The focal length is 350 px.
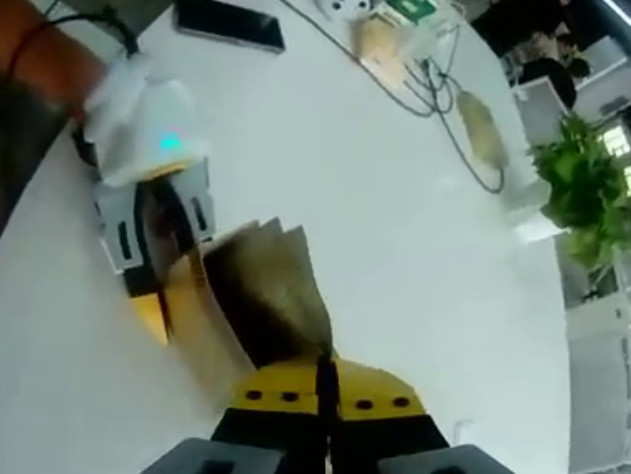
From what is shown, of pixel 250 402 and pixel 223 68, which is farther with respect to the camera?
pixel 223 68

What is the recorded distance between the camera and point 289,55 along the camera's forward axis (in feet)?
1.523

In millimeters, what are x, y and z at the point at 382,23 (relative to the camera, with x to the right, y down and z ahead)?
(128, -416, 590)

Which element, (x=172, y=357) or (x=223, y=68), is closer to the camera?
(x=172, y=357)

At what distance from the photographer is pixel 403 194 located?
0.524 m

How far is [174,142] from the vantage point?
18.3 cm

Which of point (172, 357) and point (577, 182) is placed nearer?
point (172, 357)

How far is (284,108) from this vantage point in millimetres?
426

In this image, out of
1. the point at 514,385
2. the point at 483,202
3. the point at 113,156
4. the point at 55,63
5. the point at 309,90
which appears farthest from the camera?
the point at 483,202

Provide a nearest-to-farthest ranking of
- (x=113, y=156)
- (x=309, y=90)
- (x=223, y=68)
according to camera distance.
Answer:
(x=113, y=156) < (x=223, y=68) < (x=309, y=90)

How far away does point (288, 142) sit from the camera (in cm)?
41.1

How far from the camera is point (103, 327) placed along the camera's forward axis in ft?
0.768

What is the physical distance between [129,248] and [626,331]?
10.360 feet

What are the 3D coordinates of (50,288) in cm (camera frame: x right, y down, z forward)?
(-20.6, 4.8, 21.5)

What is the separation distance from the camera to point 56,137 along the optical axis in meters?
0.246

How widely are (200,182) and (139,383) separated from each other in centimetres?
17.0

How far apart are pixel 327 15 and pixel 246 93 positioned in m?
0.305

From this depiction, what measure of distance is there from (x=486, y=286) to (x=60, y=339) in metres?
0.640

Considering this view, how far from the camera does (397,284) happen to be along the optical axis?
1.473ft

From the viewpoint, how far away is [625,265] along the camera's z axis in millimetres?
2475

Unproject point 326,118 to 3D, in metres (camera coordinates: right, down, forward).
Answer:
(0.014, -0.164, 0.467)

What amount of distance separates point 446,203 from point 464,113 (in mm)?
343

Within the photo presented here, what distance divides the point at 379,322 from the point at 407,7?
59.0 centimetres
